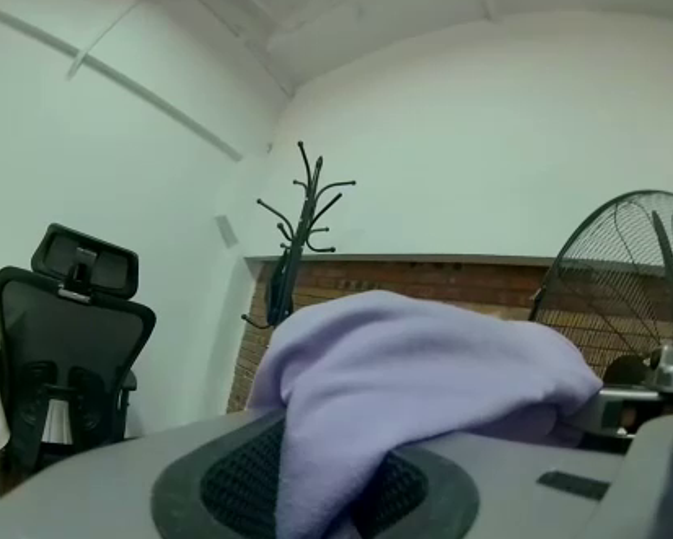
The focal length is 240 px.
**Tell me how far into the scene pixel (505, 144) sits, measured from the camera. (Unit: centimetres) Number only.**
87.6

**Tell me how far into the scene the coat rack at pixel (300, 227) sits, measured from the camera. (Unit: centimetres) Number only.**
87.7

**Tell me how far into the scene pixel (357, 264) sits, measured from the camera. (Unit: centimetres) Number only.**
123.0

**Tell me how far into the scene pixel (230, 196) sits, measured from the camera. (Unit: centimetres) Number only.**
150.7

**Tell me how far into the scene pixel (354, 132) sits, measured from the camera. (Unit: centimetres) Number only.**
136.5

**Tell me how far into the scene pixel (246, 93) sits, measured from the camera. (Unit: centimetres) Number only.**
161.1

